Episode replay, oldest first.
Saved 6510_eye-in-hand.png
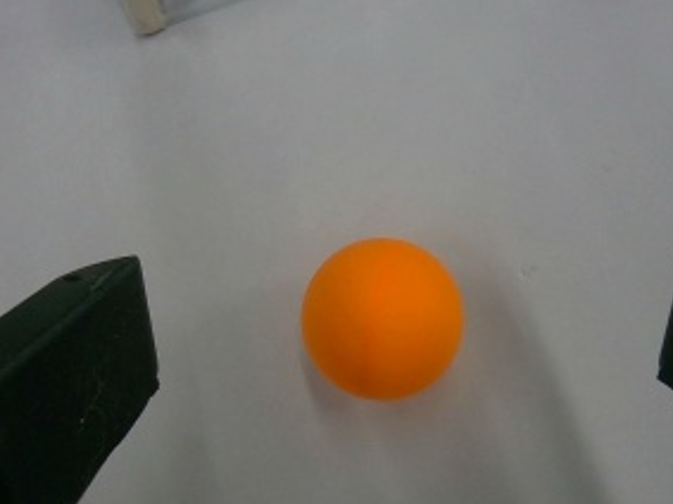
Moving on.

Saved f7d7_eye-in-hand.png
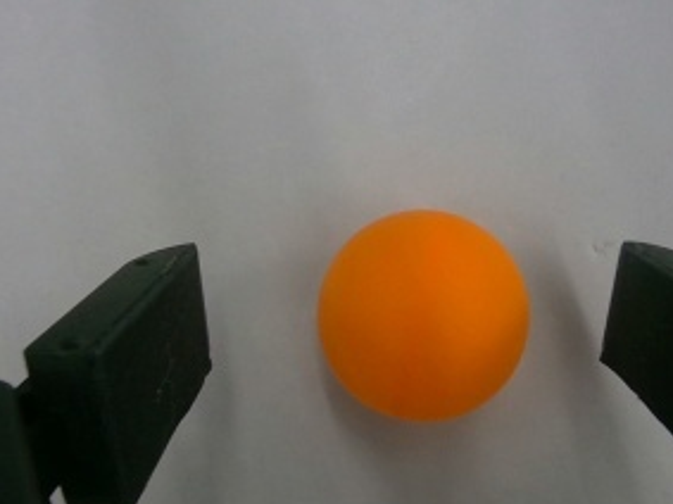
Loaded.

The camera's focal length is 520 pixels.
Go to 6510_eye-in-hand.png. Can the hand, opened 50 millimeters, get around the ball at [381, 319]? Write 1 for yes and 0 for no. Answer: 1
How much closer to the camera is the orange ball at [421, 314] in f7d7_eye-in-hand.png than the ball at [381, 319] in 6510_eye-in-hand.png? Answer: 28 millimeters
